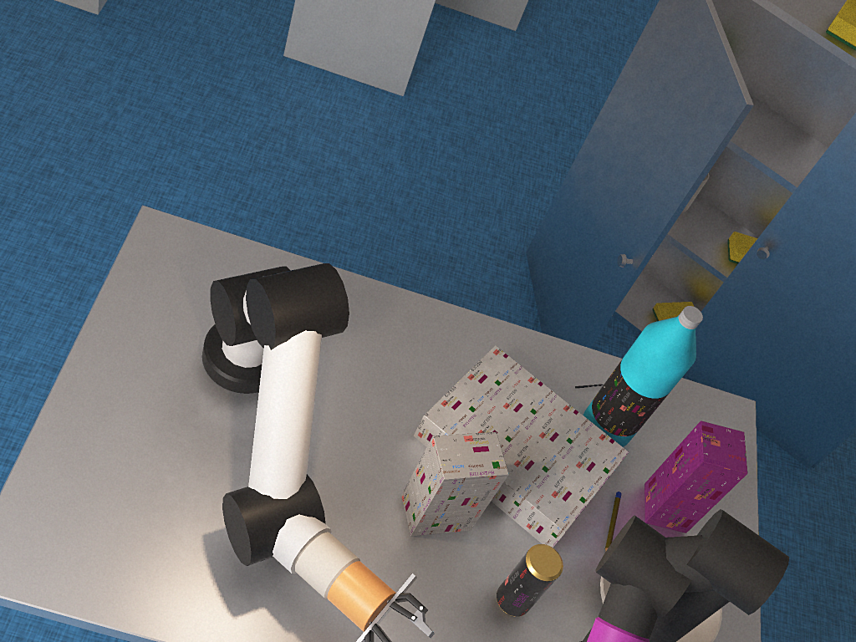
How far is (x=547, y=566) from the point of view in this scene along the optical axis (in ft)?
4.758

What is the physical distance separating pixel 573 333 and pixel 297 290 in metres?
1.266

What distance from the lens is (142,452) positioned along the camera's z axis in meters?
1.537

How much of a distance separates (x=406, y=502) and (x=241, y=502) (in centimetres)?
29.7

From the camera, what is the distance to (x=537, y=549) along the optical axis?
1.461m

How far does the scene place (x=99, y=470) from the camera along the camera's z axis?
1504 millimetres

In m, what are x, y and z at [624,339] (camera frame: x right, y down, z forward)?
(0.505, 0.048, 2.799)

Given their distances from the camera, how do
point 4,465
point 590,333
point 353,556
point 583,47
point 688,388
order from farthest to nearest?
point 583,47
point 590,333
point 4,465
point 688,388
point 353,556

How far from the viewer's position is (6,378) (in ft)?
7.430

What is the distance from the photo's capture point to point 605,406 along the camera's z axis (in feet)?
5.609

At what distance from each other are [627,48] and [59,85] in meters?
1.803

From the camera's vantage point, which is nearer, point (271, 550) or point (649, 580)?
point (649, 580)

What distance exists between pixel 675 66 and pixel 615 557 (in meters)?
1.296

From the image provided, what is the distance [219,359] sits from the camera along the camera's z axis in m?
1.622

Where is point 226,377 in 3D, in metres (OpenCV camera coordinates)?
(-0.298, 0.084, 1.610)

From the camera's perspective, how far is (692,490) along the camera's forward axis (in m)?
1.606

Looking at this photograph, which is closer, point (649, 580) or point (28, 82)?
point (649, 580)
